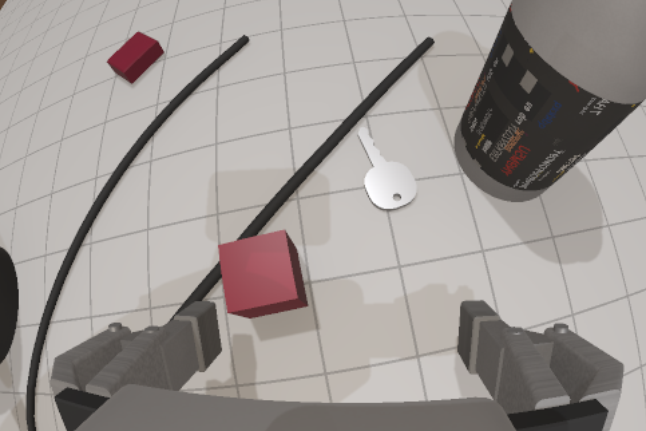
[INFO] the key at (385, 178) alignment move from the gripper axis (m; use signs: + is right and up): (0.02, 0.05)
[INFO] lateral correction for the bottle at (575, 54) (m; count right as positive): 0.07
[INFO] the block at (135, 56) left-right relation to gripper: left
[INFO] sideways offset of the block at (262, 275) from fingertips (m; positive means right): -0.03
